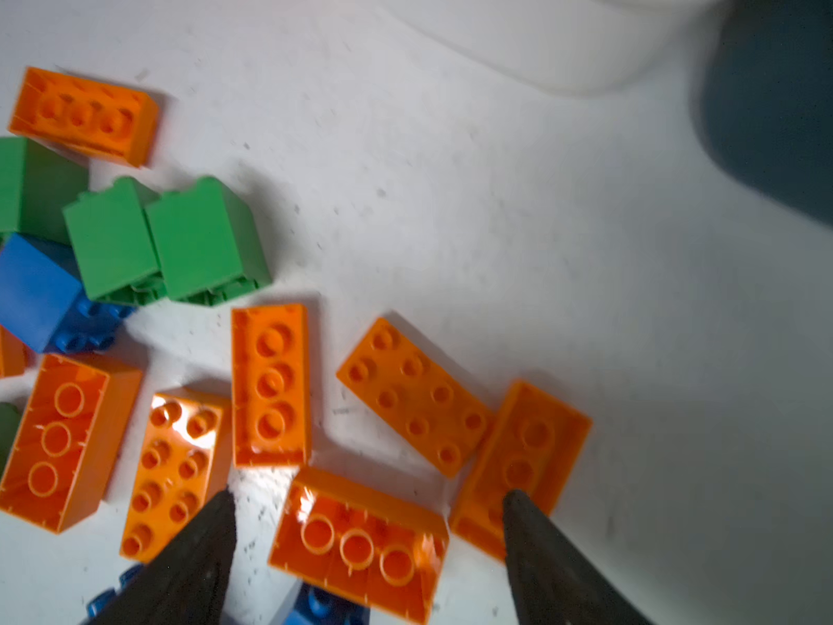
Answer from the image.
**Question:** How far forward, along the gripper's axis, is the orange brick at [363, 543] from the tips of the jaws?
A: 3.2 cm B: 4.7 cm C: 2.1 cm
**Answer:** C

**Question:** Question for the scene: gripper goes 4 cm ahead in its facing direction — is the blue lego at [29, 291] still beyond it?
A: Yes B: No
**Answer:** A

**Question:** Lateral offset direction of the blue lego at [29, 291] relative to the TCP: left or right?
A: left B: right
**Answer:** A

**Question:** To aim at the orange brick at [363, 543], where should the TCP go, across and up or down?
A: left: 0.2 cm, up: 5.0 cm B: left: 0.2 cm, down: 5.0 cm
**Answer:** B

**Question:** Up or down from the gripper's aim in the wrist cam: how far to the blue lego at [29, 291]?
A: up: 2.9 cm B: down: 2.9 cm
**Answer:** A

